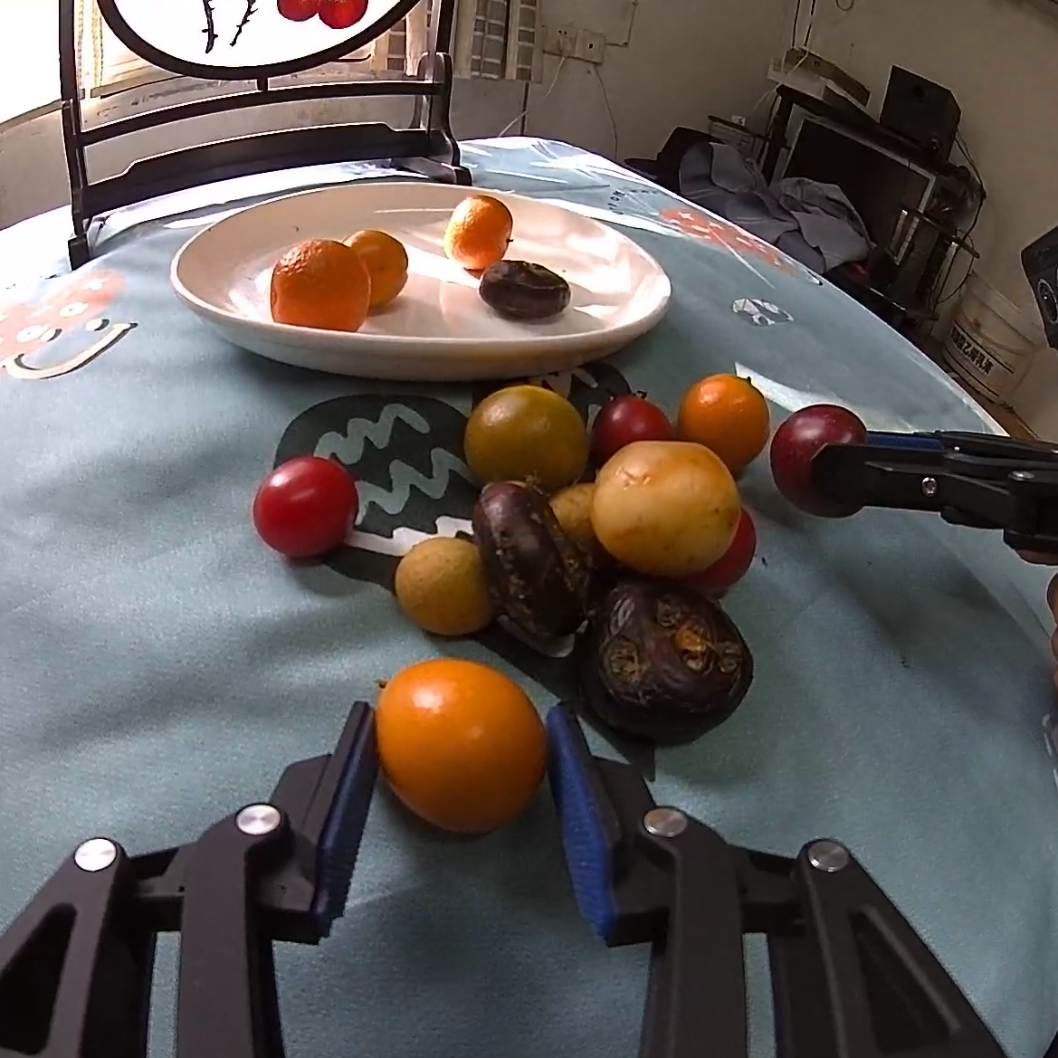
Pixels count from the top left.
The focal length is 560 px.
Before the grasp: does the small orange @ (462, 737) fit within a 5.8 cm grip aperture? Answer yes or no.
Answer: yes
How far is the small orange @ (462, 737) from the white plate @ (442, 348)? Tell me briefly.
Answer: Straight line: 12.6 cm.
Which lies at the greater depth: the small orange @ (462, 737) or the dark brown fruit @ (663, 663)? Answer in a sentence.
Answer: The dark brown fruit sits farther back.
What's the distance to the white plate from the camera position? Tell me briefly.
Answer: Estimated at 17.2 cm.
